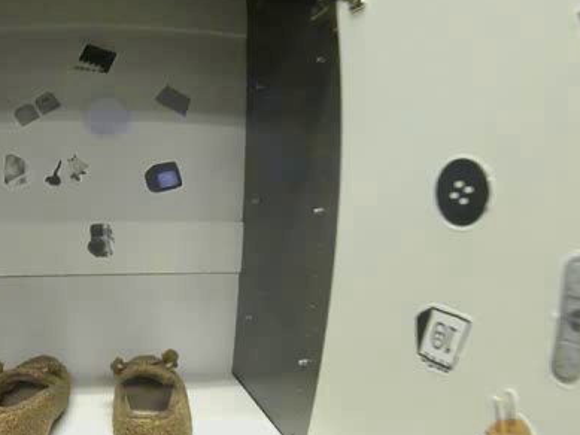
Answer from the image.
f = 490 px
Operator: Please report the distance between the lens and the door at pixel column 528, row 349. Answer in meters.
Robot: 0.202
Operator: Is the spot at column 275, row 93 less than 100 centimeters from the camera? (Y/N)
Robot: Y
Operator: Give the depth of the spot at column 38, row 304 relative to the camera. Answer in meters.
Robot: 0.521
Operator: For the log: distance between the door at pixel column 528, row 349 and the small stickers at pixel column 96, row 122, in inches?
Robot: 20.7
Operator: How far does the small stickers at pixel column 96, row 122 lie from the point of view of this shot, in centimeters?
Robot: 55.1
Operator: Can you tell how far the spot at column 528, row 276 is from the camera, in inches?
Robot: 8.2
